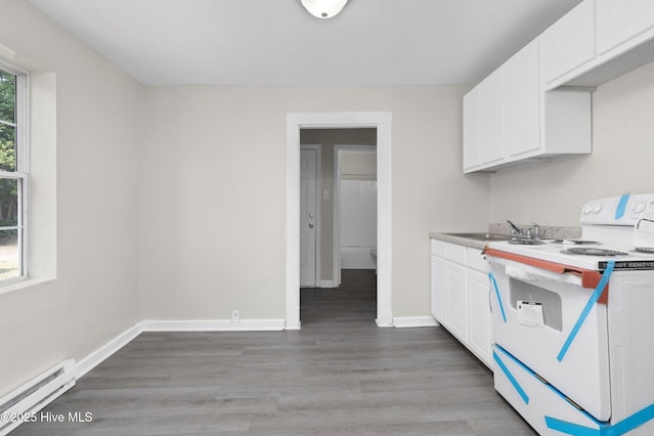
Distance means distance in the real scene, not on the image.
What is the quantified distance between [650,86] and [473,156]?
4.05 ft

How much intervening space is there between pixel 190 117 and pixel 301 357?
7.92 feet

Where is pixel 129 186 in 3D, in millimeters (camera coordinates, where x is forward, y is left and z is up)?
(2860, 1775, 281)

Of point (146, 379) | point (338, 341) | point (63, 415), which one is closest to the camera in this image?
point (63, 415)

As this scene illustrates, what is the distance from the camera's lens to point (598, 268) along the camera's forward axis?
120 cm

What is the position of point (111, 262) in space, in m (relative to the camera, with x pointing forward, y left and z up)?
(2.60, 1.77, -0.36)

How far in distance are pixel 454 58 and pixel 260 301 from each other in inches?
108

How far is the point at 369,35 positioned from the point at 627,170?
1.77 m

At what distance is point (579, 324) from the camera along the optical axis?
1.27 meters

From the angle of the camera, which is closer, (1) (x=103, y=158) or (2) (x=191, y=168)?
(1) (x=103, y=158)

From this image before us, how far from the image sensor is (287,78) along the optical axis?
2.92 meters

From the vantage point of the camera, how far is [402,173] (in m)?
3.14

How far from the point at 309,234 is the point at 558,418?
12.2 ft

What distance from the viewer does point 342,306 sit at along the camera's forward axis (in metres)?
3.79

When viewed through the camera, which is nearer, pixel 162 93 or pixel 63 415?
pixel 63 415

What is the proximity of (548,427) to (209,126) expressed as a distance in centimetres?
327

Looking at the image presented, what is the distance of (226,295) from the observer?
3081 mm

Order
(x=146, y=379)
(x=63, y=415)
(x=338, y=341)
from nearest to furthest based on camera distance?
1. (x=63, y=415)
2. (x=146, y=379)
3. (x=338, y=341)

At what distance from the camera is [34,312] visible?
1857mm

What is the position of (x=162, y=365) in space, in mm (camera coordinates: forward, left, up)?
(2336, 1210, -1085)

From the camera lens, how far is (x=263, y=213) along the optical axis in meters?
3.11

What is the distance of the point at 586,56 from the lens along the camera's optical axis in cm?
164

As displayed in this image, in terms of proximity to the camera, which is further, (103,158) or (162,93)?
(162,93)
